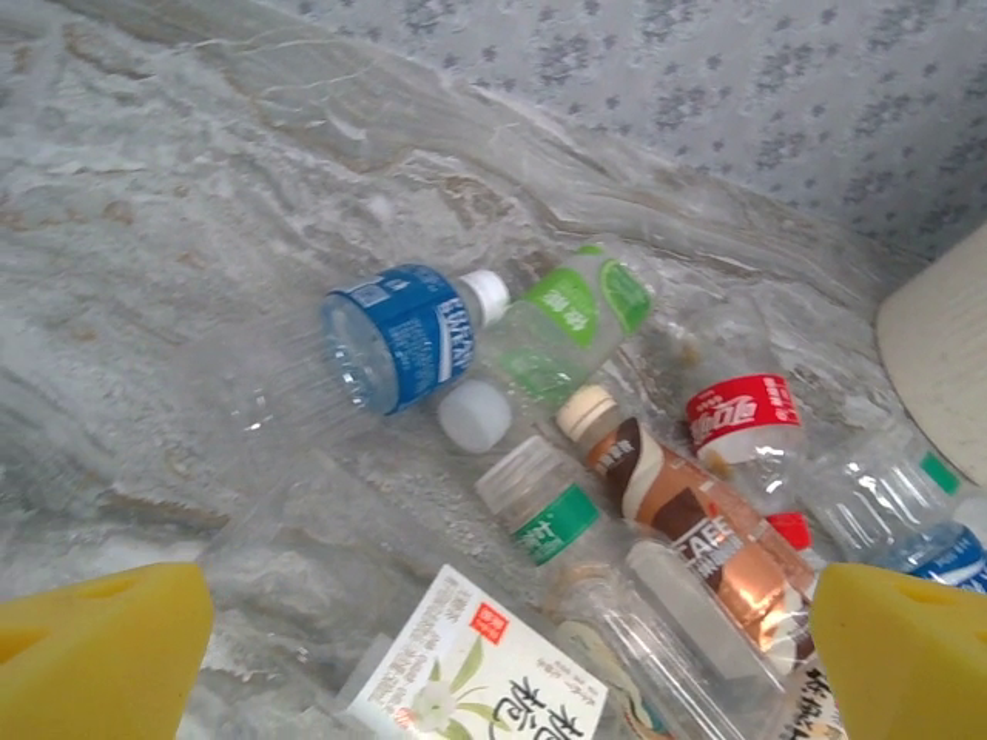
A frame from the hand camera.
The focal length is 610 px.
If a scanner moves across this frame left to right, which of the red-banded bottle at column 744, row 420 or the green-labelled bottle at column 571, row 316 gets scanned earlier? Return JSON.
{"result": "the green-labelled bottle"}
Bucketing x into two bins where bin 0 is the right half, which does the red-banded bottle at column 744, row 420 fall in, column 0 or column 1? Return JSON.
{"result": "column 0"}
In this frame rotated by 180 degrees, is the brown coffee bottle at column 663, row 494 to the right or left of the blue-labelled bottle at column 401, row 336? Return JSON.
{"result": "left"}
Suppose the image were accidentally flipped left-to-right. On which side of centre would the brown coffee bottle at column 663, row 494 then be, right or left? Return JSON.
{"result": "left"}
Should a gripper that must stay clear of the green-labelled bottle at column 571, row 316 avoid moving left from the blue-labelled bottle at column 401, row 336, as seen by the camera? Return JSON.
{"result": "no"}
